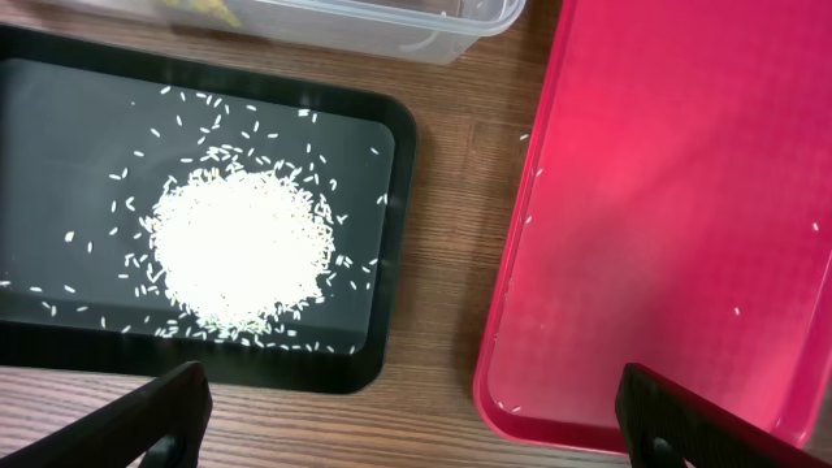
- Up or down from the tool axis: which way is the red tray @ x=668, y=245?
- Down
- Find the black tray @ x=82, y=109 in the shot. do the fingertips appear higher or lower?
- Lower
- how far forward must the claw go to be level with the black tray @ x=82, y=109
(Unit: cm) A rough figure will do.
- About 20 cm
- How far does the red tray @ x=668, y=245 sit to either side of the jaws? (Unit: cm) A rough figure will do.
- Right: 20 cm
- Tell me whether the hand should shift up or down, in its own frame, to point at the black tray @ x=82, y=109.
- Up
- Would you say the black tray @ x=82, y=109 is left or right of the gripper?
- Left
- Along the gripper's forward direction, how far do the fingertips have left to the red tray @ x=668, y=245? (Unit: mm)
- About 220 mm
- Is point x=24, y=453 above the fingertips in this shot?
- No
